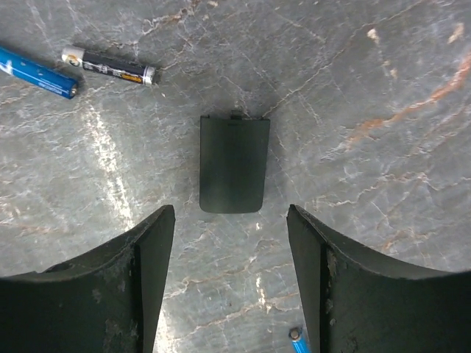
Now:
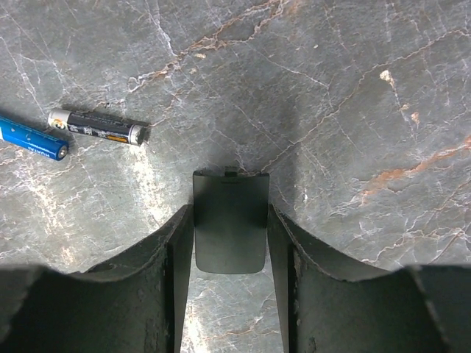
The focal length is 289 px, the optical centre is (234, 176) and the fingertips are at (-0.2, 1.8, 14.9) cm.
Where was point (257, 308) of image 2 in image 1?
[252, 248]
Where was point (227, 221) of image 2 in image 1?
[231, 162]
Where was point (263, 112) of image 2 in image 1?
[267, 62]
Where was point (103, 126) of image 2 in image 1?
[118, 65]
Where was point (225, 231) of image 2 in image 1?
[229, 172]
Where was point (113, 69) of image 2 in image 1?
[128, 10]
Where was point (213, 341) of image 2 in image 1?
[210, 282]
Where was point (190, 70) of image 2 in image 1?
[203, 16]
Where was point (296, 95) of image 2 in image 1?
[296, 47]
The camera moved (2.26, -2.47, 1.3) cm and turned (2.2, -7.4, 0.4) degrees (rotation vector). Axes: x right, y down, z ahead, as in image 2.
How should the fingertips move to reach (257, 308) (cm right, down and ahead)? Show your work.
Match in image 1: (252, 248)
Lens distortion: small
Without the rotation = (252, 248) rotated by (-2.2, 7.4, -0.4) degrees = (291, 261)
Parallax in y = 261 - 308 = -47 px
Pixels from centre = 261 - 176 = 85 px
Depth = (focal length * move down - pixels from centre * move ahead) / parallax = (289 * (-2.47) - 85 * 1.3) / (-47) = (-713.83 - 110.5) / (-47) = -824.33 / (-47) = 17.5 cm
Right of the camera = (x - centre x) * depth / focal length = (257 - 234) * 17.5 / 289 = 1.4 cm
Down from the camera = (y - centre y) * depth / focal length = (308 - 176) * 17.5 / 289 = 8.0 cm
Offset = (right, down, depth) - fingertips = (1.4, 8.0, 17.5) - (-0.2, 1.8, 14.9) = (1.6, 6.2, 2.6) cm
Would closing now pinch that exact spot? no
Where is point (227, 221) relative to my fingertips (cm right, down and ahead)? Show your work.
Match in image 1: (231, 162)
Lens distortion: small
Without the rotation = (231, 162) rotated by (-2.2, 7.4, -0.4) degrees = (268, 173)
Parallax in y = 173 - 221 = -48 px
Pixels from centre = 173 - 176 = -3 px
Depth = (focal length * move down - pixels from centre * move ahead) / parallax = (289 * (-2.47) - (-3) * 1.3) / (-48) = (-713.83 - (-3.9)) / (-48) = -709.93 / (-48) = 14.8 cm
Right of the camera = (x - centre x) * depth / focal length = (227 - 234) * 14.8 / 289 = -0.4 cm
Down from the camera = (y - centre y) * depth / focal length = (221 - 176) * 14.8 / 289 = 2.3 cm
Offset = (right, down, depth) - fingertips = (-0.4, 2.3, 14.8) - (-0.2, 1.8, 14.9) = (-0.2, 0.5, -0.1) cm
Would closing now pinch that exact spot? yes
